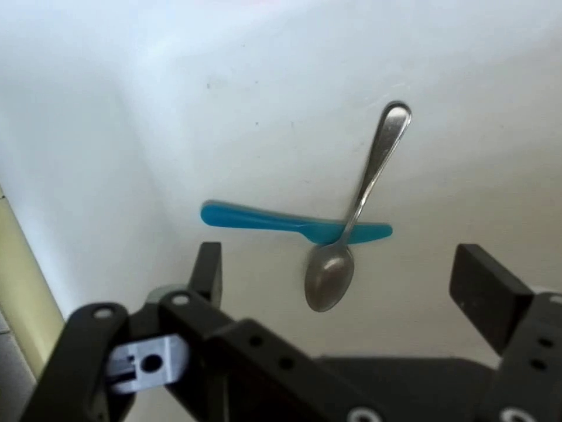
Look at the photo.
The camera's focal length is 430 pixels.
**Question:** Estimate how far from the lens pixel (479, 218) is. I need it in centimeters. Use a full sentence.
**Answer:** Pixel (479, 218) appears at a camera distance of 38.8 cm.

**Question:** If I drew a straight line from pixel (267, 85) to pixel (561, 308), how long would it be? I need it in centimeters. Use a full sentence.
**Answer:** Taking depth into account, pixel (267, 85) and pixel (561, 308) are 29.1 cm apart.

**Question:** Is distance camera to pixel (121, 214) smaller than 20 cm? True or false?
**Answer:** False

